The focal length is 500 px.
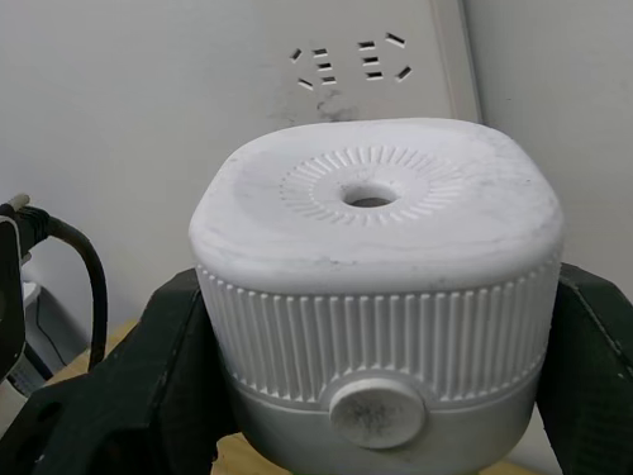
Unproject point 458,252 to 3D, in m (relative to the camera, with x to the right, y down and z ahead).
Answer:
(0.018, 0.002, 0.061)

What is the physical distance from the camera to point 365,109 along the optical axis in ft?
0.700

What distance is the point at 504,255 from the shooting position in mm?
61

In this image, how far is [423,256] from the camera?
0.198 ft

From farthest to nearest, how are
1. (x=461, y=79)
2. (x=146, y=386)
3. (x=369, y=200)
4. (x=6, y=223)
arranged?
1. (x=461, y=79)
2. (x=6, y=223)
3. (x=369, y=200)
4. (x=146, y=386)

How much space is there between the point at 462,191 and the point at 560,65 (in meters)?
0.148

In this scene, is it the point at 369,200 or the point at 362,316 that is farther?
the point at 369,200

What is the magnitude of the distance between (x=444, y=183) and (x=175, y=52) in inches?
11.10

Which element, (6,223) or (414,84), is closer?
(6,223)

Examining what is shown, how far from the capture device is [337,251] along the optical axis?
6.2 centimetres

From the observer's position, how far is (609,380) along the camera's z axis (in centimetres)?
6.4

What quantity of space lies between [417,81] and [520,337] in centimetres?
14.6

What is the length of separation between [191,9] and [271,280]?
266 millimetres

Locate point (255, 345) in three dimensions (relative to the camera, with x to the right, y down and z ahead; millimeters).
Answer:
(-8, 15, 69)

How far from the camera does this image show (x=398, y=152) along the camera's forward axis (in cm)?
9.1

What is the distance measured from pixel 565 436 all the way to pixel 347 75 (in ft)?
0.549

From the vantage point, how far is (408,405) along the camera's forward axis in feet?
0.219

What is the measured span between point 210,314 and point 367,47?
155mm

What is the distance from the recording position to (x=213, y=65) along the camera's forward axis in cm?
29.6

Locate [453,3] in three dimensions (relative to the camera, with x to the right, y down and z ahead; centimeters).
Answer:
(5.1, -8.7, 17.8)

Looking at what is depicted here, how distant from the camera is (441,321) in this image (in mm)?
62

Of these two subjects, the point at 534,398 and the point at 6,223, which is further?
the point at 6,223

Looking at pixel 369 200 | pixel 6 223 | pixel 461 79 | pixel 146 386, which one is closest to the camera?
pixel 146 386
